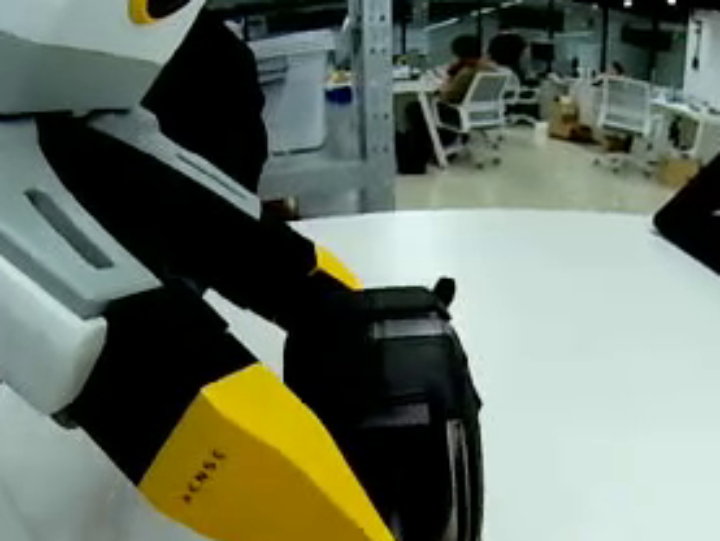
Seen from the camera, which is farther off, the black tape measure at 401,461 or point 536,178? point 536,178
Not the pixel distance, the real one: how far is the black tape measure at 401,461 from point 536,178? 378.1 centimetres
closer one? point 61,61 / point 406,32 point 61,61
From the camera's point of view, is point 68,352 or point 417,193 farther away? point 417,193
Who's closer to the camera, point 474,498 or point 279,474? point 279,474
